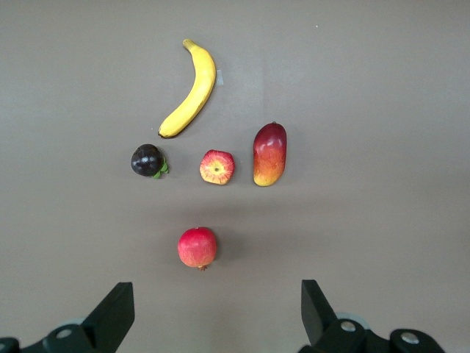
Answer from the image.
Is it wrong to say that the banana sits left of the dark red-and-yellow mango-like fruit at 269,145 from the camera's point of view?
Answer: no
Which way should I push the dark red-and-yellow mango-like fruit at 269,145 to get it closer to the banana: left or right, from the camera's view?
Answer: left
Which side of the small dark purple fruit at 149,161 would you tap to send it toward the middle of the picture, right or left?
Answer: left
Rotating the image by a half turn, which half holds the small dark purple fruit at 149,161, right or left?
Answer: right
